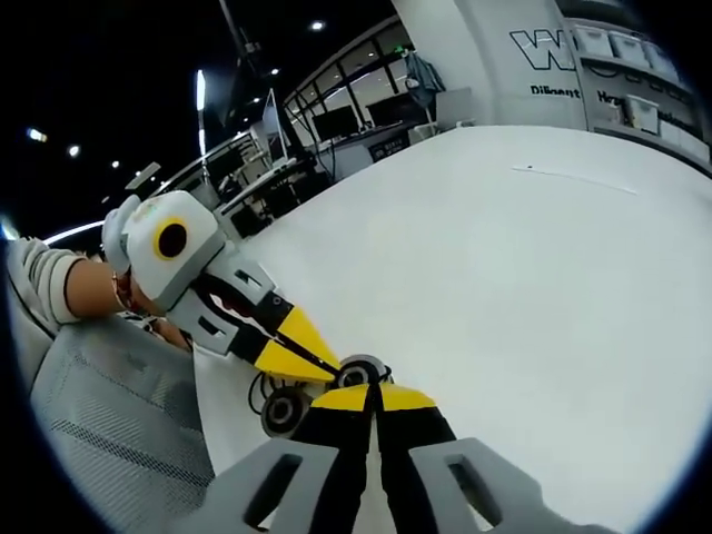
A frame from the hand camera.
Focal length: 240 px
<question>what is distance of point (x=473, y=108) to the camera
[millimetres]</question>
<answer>Approximately 1619mm.</answer>
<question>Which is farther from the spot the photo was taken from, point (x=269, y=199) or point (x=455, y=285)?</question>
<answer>Point (x=269, y=199), I'd say.</answer>
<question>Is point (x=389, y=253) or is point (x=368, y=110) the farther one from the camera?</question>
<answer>The farther one is point (x=368, y=110).</answer>
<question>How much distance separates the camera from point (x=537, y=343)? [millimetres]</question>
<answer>Depth: 119mm.</answer>
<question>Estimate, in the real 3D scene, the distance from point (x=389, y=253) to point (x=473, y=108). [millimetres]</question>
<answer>Roughly 2243mm.</answer>
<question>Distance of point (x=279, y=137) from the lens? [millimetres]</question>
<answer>It's roughly 604mm from the lens.</answer>
